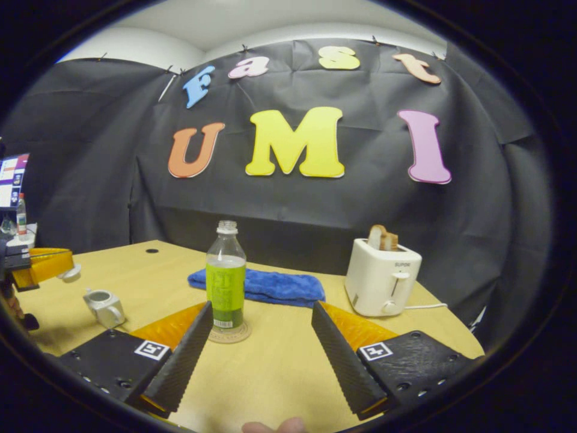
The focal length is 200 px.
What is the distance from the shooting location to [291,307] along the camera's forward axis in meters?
0.41

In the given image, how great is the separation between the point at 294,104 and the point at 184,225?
29.63 inches

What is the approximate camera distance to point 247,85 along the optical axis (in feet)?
2.41

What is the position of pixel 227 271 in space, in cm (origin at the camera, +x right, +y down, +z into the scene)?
(-8.7, 9.1, 25.9)

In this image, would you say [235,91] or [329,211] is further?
[235,91]

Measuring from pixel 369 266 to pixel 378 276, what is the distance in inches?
1.25

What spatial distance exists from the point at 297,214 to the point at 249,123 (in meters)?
0.48

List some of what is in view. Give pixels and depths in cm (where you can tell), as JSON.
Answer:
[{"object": "round coaster", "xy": [229, 334], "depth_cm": 27.2}, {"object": "blue towel", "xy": [264, 286], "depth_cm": 44.5}, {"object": "white toaster", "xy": [383, 276], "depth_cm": 33.9}, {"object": "clear water bottle", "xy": [226, 283]}, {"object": "wooden table", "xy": [276, 373]}, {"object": "teapot lid", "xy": [71, 273]}]

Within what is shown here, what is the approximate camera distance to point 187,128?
816 mm

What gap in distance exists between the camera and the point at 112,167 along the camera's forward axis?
744 mm

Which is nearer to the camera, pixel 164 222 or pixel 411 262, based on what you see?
pixel 411 262

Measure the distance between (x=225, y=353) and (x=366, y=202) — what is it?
575 mm

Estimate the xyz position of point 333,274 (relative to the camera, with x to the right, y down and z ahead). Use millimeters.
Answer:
(159, 224, 627)

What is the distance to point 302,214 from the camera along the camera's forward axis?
2.087 ft

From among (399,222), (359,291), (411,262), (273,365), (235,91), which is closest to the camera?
(273,365)

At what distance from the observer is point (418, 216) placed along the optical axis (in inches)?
20.50

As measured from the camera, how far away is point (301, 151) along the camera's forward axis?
0.64 meters

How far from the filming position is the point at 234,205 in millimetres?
706
